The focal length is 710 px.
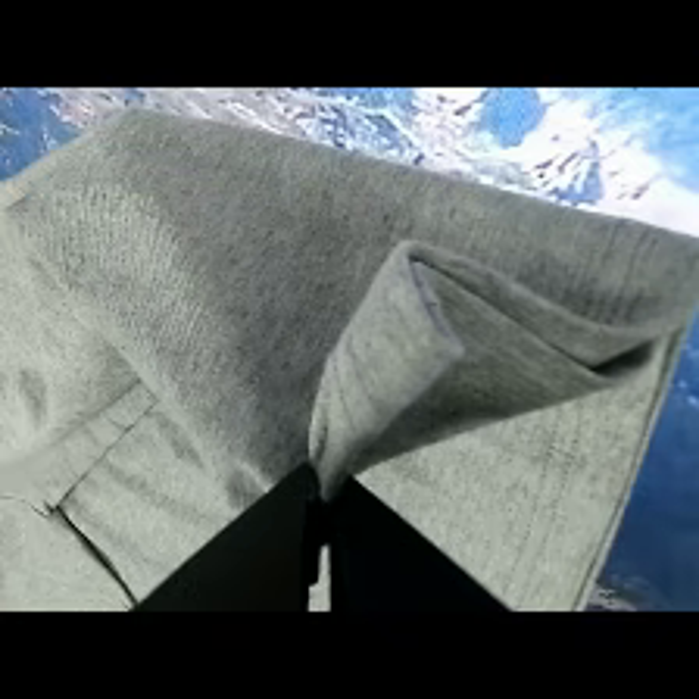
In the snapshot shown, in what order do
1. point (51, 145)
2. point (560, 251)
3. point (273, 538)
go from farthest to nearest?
point (51, 145) → point (560, 251) → point (273, 538)

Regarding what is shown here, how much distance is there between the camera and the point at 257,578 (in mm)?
128

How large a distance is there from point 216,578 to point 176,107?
0.627ft

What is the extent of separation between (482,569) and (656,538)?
0.061 meters

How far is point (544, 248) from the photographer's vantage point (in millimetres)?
201

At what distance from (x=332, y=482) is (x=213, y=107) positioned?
0.490ft

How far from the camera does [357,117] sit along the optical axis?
0.227m

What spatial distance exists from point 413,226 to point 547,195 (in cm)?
4.0

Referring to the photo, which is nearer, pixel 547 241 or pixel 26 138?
pixel 547 241

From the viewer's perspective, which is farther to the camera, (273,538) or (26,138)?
(26,138)

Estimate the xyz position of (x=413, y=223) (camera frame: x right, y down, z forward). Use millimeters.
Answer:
(34, -51, 221)

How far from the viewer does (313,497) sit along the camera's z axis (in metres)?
0.175

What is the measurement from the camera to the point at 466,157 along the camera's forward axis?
216mm

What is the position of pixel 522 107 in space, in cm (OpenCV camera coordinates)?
(6.2, -7.9, 20.2)

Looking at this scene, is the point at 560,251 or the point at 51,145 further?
the point at 51,145

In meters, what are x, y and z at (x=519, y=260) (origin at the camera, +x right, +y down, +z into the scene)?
(0.061, -0.036, 0.203)

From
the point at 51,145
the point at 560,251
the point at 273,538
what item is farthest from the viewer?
the point at 51,145

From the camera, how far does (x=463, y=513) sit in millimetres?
260

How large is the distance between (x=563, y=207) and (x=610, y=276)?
25 millimetres

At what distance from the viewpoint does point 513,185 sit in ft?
0.700

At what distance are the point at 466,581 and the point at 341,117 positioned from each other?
0.160 metres

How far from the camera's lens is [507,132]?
20.7 cm

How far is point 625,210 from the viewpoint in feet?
0.662
